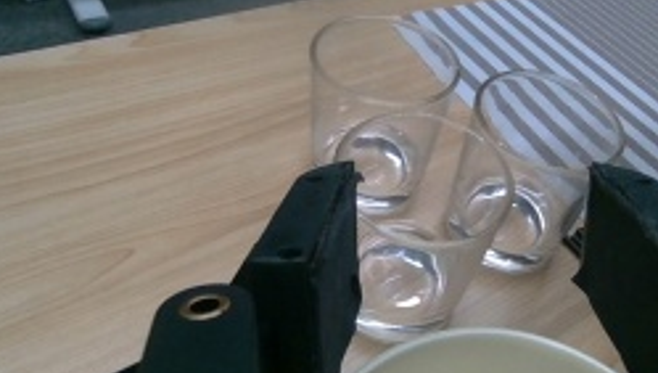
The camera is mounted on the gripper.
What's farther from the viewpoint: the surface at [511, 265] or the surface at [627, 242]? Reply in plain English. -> The surface at [511, 265] sits farther back.
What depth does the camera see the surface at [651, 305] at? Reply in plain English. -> 7.2 centimeters.
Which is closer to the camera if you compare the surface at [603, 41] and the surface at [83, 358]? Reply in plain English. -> The surface at [83, 358] is closer to the camera.
